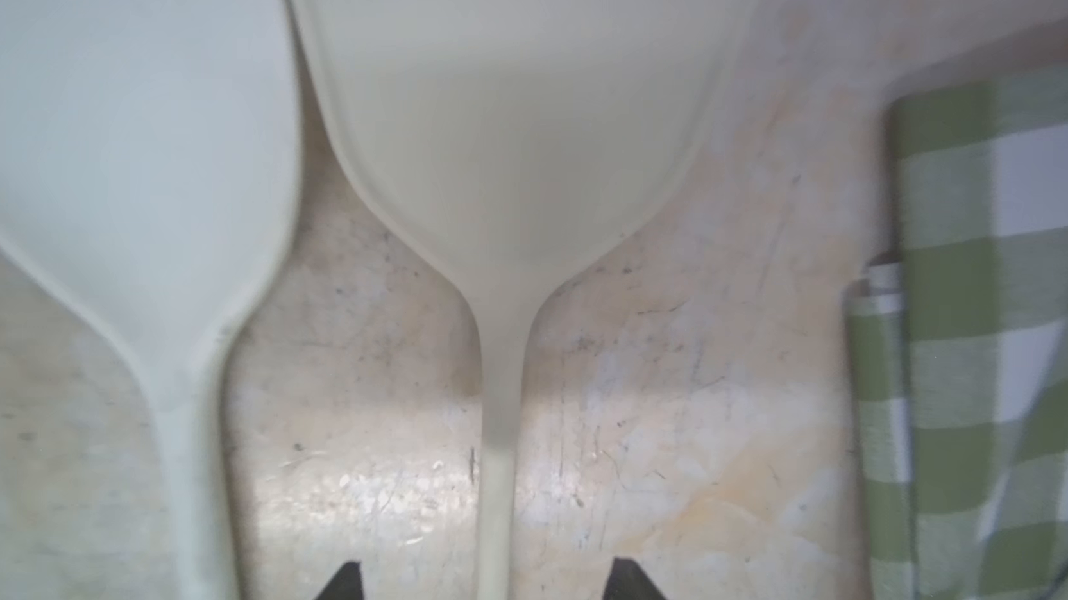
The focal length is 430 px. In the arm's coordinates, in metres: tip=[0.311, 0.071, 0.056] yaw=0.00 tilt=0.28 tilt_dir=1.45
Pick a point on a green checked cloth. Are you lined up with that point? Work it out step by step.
Green checked cloth: at (980, 322)
Where the gripper would land: (489, 471)
Offset right in the picture ≈ 0.137 m
Offset up in the picture ≈ 0.048 m
Picture right, in the arm's axes = (cos(yaw), sin(yaw)) = (cos(0.00), sin(0.00)) = (1.000, 0.000)
Picture up, in the arm's axes = (-sin(yaw), cos(yaw)) = (0.000, 1.000)
Move = offset right × picture right + offset up × picture up = 0.137 × (1.000, 0.000) + 0.048 × (0.000, 1.000) = (0.137, 0.048) m
Goal = tip + move = (0.311, 0.071) + (0.137, 0.048) = (0.448, 0.119) m
Distance to move = √(0.137² + 0.048²) = 0.145 m
Lined up (within 0.02 m)? 0.145 ≥ 0.02, so no
